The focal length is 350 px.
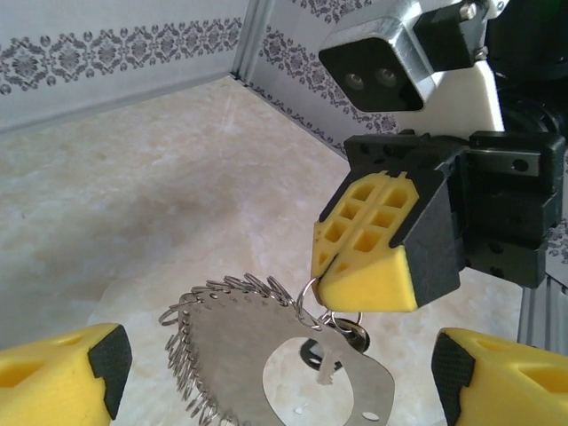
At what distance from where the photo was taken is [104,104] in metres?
0.56

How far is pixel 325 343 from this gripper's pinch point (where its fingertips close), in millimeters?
69

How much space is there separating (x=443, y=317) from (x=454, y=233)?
1.305ft

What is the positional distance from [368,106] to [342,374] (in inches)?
12.58

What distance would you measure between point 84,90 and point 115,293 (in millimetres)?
352

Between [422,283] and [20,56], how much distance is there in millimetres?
538

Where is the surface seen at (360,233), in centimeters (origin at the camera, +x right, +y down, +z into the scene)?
(3.6, 0.8, 15.1)

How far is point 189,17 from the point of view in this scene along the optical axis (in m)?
0.62

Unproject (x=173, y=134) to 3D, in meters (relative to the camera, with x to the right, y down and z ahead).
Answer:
(-0.170, -0.133, 0.568)

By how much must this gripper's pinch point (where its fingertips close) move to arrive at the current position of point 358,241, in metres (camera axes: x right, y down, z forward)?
(0.034, -0.023, 0.057)

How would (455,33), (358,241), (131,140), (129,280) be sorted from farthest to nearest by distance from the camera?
(131,140)
(129,280)
(358,241)
(455,33)

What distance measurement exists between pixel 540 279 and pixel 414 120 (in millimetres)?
94

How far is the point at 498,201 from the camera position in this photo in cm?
15.2

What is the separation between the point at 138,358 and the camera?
0.33m

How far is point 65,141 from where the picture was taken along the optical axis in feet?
1.57

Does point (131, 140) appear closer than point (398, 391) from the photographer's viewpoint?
No

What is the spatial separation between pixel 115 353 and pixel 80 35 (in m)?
0.54

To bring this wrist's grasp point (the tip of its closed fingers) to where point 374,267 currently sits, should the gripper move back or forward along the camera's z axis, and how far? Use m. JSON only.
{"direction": "forward", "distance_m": 0.044}

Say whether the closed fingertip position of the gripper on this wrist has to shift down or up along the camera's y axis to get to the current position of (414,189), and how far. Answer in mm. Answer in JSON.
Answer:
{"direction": "up", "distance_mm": 45}

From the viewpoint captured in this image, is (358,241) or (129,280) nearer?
(358,241)

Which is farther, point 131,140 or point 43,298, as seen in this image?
point 131,140

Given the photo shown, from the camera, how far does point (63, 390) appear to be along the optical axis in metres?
0.07

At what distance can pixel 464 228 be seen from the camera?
16.7 cm

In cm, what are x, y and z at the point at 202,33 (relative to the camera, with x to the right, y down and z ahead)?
(-14.5, -35.2, 66.9)

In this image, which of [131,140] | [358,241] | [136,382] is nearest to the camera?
[358,241]

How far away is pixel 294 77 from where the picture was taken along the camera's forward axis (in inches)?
30.39

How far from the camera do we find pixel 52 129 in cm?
48.7
